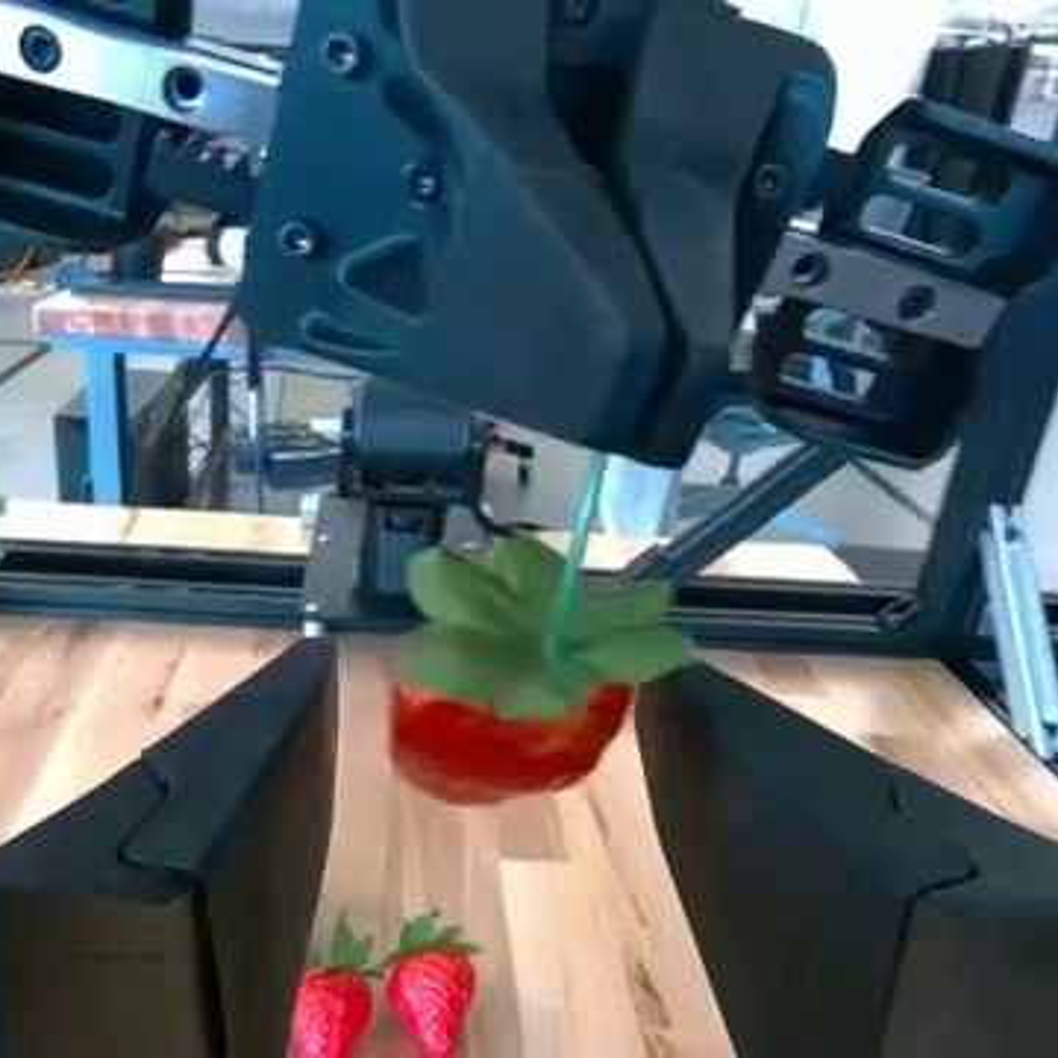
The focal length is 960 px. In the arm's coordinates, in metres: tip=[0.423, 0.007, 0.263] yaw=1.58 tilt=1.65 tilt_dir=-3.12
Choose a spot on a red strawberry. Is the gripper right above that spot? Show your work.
Red strawberry: at (506, 733)
Going straight down, the gripper lands at: (493, 701)
Offset right in the image ≈ 0.001 m
Offset up in the image ≈ 0.000 m
Image right, in the arm's axes = (cos(yaw), sin(yaw)) = (cos(1.58), sin(1.58)) = (-0.009, 1.000)
Image up, in the arm's axes = (-sin(yaw), cos(yaw)) = (-1.000, -0.009)
Move = offset right × image right + offset up × image up = 0.001 × (-0.009, 1.000) + 0.000 × (-1.000, -0.009) = (0.000, 0.001) m
Target = tip + move = (0.423, 0.007) + (0.000, 0.001) = (0.423, 0.008) m
Distance to move = √(0.000² + 0.001²) = 0.001 m
Lined up (within 0.02 m)? 0.001 < 0.02, so yes
